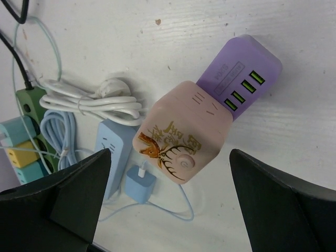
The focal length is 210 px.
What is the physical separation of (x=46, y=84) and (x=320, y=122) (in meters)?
0.34

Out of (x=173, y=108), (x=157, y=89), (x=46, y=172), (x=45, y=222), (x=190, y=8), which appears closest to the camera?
(x=45, y=222)

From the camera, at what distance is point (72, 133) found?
0.36 meters

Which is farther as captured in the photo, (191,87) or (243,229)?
(243,229)

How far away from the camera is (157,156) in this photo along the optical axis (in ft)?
0.54

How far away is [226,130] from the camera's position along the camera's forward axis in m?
0.16

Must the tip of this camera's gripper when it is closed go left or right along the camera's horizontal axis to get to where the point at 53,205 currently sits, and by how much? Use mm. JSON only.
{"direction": "left", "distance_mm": 44}

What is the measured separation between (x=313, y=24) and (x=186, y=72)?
0.11m

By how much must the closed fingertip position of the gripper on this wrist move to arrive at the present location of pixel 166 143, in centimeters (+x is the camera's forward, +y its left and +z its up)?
(0.6, 0.3, 0.8)

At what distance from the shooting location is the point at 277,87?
0.603 ft

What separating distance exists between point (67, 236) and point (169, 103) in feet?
0.32

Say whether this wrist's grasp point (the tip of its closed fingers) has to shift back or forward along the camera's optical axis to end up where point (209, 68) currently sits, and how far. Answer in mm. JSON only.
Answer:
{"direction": "forward", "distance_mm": 24}

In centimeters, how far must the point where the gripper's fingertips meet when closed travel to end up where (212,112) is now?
4.7

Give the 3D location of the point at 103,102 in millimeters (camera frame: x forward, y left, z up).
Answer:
(243, 81, 31)

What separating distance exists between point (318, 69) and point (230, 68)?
2.80 inches

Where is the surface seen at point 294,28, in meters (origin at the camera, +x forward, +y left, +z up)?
(0.161, -0.097, 0.080)

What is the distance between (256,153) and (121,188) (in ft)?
0.82

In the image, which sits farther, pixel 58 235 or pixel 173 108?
pixel 173 108

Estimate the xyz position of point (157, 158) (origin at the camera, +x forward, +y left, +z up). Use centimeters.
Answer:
(16.6, 1.2, -2.4)

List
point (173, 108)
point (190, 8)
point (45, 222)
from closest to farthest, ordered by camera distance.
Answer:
1. point (45, 222)
2. point (173, 108)
3. point (190, 8)

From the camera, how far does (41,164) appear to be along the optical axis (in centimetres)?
40.4

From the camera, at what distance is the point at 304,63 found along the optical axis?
167mm

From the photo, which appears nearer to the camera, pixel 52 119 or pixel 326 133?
pixel 326 133

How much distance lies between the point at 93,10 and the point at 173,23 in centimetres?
11.1

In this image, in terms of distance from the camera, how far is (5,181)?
25.14 inches

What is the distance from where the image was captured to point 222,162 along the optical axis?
24.5 centimetres

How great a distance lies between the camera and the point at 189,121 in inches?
5.68
